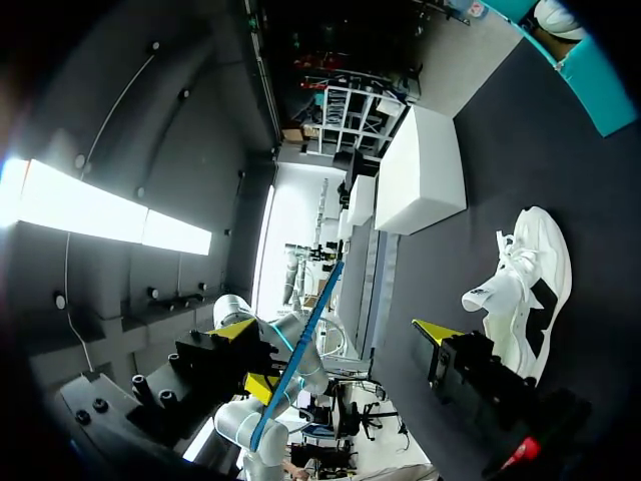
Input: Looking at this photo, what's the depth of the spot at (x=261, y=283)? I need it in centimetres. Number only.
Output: 455.0
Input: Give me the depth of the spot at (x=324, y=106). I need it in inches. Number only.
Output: 116.8
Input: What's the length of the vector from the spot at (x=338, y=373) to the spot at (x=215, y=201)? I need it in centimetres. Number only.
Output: 376.6
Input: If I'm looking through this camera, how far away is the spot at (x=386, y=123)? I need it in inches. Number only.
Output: 145.0
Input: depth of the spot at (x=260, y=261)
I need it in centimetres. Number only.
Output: 457.4
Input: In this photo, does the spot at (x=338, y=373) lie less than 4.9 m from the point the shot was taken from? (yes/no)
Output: Yes.
